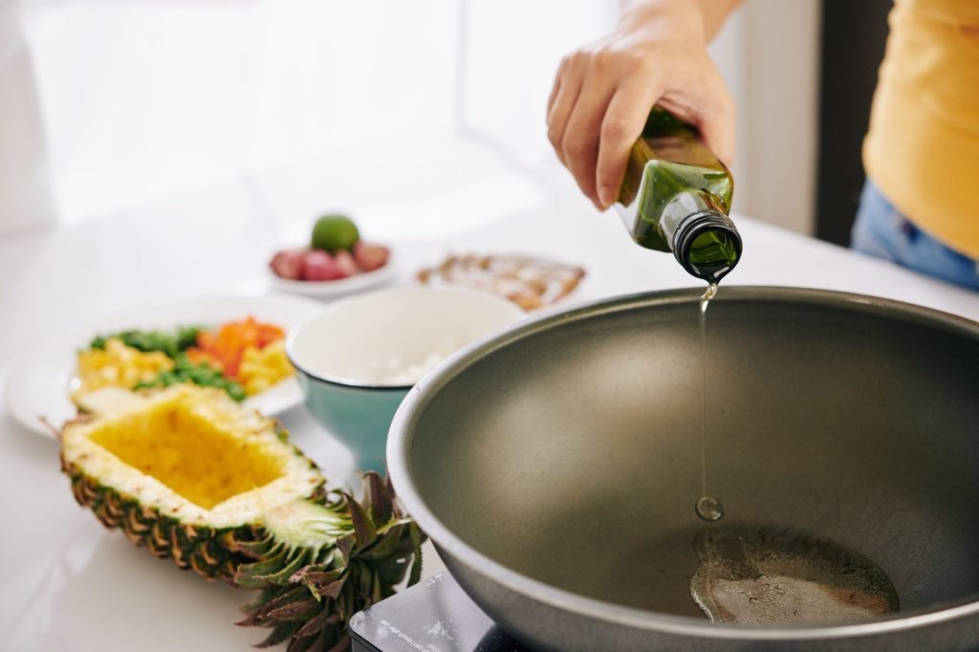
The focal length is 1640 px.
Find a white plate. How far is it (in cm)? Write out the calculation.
Position in the image: (59, 354)
Edge pixels: (7, 385), (321, 307)
Size in the image = sqrt((321 - 7)^2 + (385 - 307)^2) = 324 px
Actual size: about 25.2 cm
Distance = focal length * actual size / size in the image = 1640 * 25.2 / 324 = 127.6 cm
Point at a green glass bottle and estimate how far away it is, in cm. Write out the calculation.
Position in the image: (680, 199)
Edge pixels: (646, 120), (717, 281)
Size in the image = sqrt((717 - 646)^2 + (281 - 120)^2) = 176 px
Actual size: about 10.3 cm
Distance = focal length * actual size / size in the image = 1640 * 10.3 / 176 = 96.0 cm
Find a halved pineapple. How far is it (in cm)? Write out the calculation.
Position in the image: (240, 506)
Edge pixels: (73, 421), (393, 592)
Size in the image = sqrt((393 - 73)^2 + (592 - 421)^2) = 363 px
Actual size: about 21.6 cm
Distance = focal length * actual size / size in the image = 1640 * 21.6 / 363 = 97.6 cm
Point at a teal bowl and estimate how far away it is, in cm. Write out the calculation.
Position in the image: (383, 356)
Edge pixels: (306, 406), (488, 293)
Size in the image = sqrt((488 - 306)^2 + (406 - 293)^2) = 214 px
Actual size: about 15.6 cm
Distance = focal length * actual size / size in the image = 1640 * 15.6 / 214 = 119.6 cm
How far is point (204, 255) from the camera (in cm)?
156.5
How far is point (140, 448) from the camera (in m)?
1.082
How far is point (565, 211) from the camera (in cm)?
161.2
